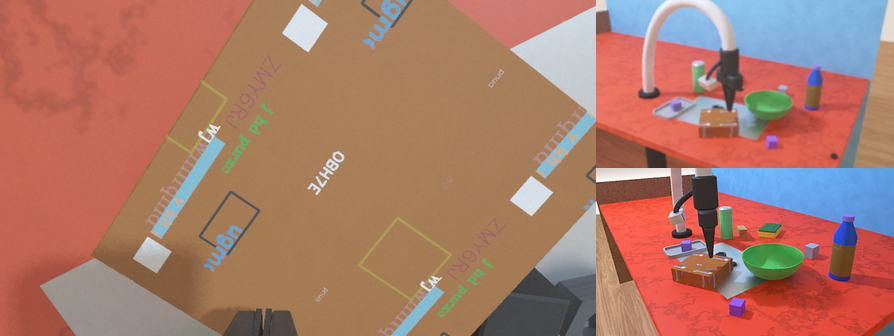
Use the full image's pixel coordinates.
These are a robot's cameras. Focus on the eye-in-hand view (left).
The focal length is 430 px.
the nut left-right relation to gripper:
Right.
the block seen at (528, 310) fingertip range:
106 millimeters.
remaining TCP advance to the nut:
52 millimeters.
